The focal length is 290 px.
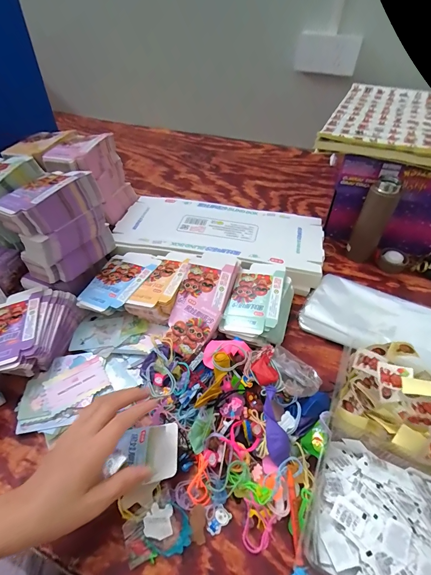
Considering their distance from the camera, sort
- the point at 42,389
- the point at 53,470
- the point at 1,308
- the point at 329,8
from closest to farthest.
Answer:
1. the point at 53,470
2. the point at 42,389
3. the point at 1,308
4. the point at 329,8

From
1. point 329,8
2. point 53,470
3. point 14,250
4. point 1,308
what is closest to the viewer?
point 53,470

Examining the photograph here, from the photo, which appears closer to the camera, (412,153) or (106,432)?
(106,432)

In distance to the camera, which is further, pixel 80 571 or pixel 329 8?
pixel 329 8

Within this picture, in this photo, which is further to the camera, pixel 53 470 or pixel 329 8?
pixel 329 8

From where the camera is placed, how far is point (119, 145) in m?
1.003

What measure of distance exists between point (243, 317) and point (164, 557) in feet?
1.031

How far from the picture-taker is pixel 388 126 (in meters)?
0.615

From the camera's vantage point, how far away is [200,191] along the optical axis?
0.894 metres

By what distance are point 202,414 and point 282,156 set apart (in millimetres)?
969

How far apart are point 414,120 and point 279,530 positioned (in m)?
0.806

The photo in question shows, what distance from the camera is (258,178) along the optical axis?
3.100ft

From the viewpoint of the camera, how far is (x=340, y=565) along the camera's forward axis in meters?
0.292

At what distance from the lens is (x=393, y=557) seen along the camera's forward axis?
0.290m

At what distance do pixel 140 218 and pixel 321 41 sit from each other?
0.748 meters

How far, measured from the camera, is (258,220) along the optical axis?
2.191ft

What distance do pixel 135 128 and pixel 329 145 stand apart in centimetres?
97.1

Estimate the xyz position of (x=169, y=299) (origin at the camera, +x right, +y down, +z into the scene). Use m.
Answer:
(-0.079, 0.021, 0.501)

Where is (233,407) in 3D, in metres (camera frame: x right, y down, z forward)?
(0.024, 0.163, 0.396)

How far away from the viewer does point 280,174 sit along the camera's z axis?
0.959 m

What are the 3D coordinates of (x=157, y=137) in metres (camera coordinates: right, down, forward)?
(-0.245, -0.629, 1.229)

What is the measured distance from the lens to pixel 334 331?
0.514 meters

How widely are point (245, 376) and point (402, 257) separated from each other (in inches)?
17.88
